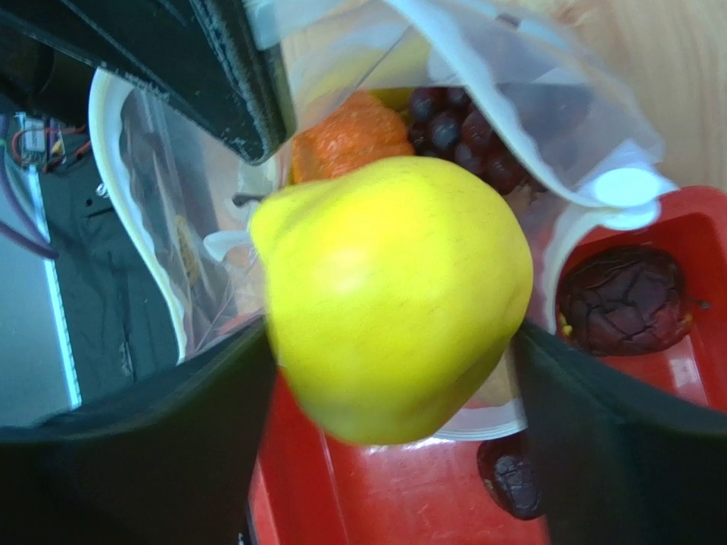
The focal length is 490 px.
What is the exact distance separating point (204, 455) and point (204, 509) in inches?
0.41

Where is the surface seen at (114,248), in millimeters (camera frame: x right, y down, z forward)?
(-204, -20, 414)

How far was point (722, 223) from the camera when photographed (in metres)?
0.221

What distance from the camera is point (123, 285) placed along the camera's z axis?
412 millimetres

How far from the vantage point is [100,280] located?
0.418 meters

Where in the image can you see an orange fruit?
(354, 139)

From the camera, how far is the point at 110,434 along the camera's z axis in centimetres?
6.6

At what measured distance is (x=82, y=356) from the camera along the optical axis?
0.422 metres

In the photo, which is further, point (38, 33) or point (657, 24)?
point (657, 24)

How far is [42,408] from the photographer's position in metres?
0.435

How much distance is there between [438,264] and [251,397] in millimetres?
59

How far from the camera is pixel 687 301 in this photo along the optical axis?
0.246 m

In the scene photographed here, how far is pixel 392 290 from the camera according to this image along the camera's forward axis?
10.2cm

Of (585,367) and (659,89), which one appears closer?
(585,367)

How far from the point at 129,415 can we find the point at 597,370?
8.6cm

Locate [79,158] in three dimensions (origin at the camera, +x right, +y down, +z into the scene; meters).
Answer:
(-0.237, -0.096, 0.423)

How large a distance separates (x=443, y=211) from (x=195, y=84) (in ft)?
0.202
